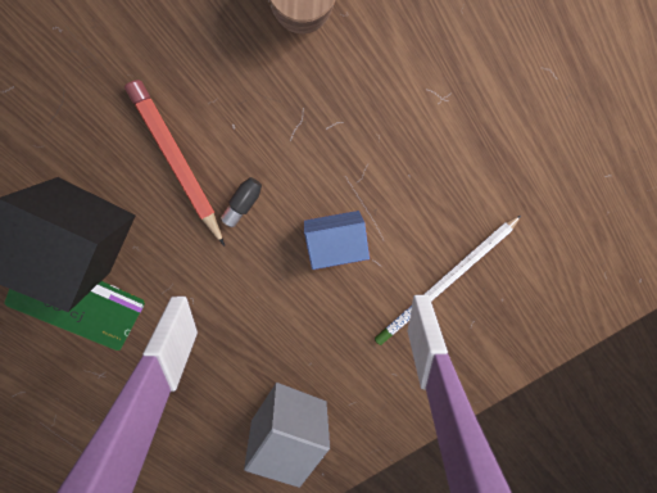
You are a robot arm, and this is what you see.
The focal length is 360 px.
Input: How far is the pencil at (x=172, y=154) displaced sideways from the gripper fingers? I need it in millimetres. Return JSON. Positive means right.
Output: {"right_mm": -86}
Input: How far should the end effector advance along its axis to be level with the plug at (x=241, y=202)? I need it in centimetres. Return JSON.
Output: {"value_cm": 11.6}
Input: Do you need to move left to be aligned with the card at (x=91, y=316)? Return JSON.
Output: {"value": true}
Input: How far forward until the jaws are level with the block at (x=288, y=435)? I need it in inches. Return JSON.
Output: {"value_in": 1.9}
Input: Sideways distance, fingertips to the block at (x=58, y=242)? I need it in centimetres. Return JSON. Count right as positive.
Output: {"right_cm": -13.8}
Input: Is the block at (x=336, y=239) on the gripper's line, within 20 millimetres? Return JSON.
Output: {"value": false}
